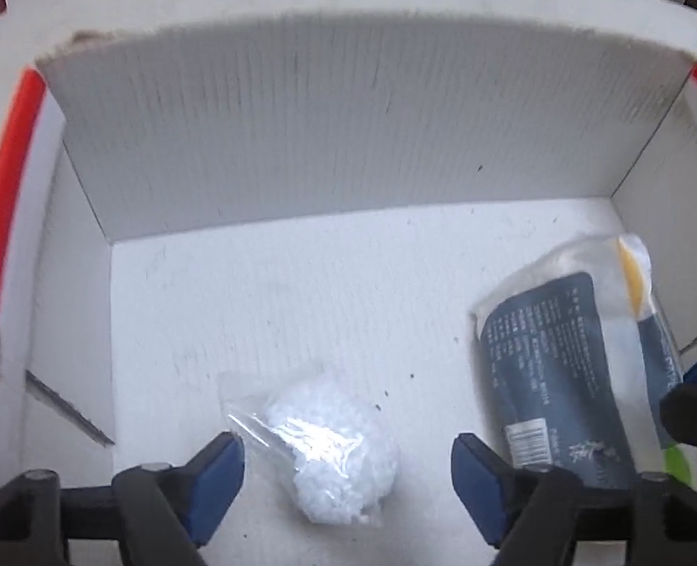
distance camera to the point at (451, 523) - 7.3 inches
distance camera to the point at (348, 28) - 6.8 inches
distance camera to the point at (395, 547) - 7.0 inches
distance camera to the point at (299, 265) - 9.4 inches
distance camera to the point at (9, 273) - 4.6 inches
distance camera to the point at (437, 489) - 7.5 inches
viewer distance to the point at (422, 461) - 7.7 inches
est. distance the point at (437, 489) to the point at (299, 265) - 4.4 inches
